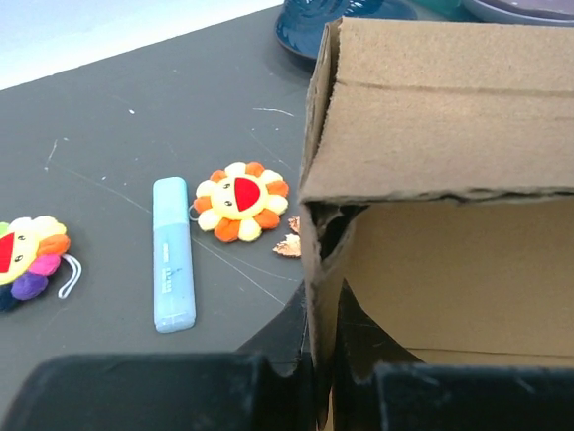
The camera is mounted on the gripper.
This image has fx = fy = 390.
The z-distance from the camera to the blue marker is 25 cm.
